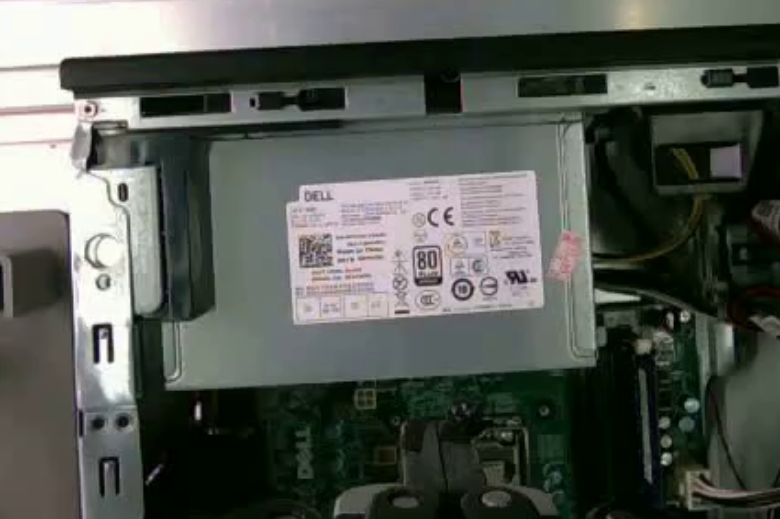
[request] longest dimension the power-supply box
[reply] 11.5 cm.
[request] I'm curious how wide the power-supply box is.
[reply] 7.8 cm.
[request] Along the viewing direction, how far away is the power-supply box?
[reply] 22.4 cm.
